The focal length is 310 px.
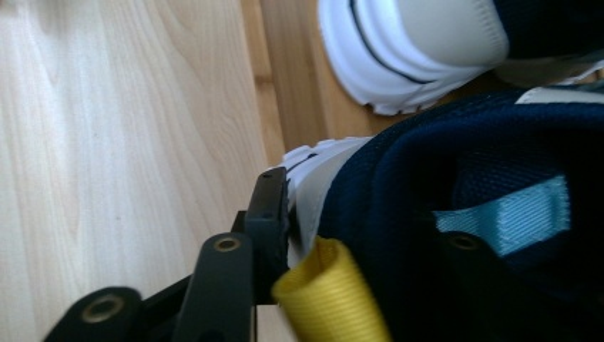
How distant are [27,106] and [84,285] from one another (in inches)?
6.85

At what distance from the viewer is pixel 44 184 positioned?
283 mm

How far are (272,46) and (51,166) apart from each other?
24.8 centimetres

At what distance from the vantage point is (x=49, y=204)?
28.3cm

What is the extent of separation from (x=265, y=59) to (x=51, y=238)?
0.895ft

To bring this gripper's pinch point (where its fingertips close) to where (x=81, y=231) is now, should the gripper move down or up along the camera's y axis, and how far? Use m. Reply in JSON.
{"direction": "down", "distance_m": 0.048}

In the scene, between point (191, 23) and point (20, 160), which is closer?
point (20, 160)

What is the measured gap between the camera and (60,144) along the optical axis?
288mm

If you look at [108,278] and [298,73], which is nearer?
[108,278]

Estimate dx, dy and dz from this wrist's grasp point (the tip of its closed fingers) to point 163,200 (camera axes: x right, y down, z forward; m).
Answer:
(-0.147, 0.020, 0.196)

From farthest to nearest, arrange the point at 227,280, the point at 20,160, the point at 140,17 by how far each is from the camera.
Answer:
the point at 140,17 → the point at 20,160 → the point at 227,280

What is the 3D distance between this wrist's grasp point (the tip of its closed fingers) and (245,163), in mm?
230

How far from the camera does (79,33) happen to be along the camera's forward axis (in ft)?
0.971

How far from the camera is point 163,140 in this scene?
0.311 m

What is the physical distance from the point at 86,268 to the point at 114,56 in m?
0.206

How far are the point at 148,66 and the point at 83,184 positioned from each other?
0.131m

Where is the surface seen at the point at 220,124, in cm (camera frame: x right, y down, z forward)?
(-8.5, -5.0, 32.6)

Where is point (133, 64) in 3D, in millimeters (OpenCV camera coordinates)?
(-167, -107, 307)

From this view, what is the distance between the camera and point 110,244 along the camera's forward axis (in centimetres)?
29.4

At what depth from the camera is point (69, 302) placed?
0.283 metres

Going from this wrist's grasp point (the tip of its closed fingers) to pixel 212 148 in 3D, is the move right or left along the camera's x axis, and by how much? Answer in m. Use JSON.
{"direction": "left", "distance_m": 0.101}

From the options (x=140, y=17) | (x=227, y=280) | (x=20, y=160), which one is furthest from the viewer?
(x=140, y=17)

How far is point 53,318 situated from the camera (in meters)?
0.279

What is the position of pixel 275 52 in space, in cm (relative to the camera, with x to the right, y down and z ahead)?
(-2.8, -13.4, 34.5)

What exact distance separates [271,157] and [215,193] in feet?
0.229

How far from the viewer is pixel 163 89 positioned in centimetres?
31.4
